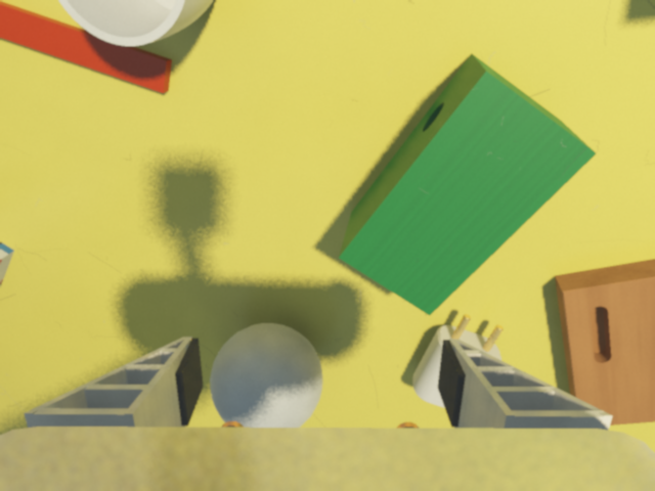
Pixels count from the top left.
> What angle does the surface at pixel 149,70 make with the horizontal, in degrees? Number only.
0
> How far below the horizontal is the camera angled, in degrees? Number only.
59
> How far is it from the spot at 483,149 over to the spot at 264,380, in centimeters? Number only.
15.8
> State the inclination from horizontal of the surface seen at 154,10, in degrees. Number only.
77
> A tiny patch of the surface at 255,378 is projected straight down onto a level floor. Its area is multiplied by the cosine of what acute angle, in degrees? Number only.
48
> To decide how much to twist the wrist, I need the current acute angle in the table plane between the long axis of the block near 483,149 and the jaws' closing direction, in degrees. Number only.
59
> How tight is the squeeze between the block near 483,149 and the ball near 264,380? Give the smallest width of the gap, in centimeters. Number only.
7.4
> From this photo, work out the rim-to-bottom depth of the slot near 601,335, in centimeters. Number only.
0.8
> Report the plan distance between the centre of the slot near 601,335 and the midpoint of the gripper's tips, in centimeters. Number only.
14.5
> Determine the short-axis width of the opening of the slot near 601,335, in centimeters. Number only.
0.8
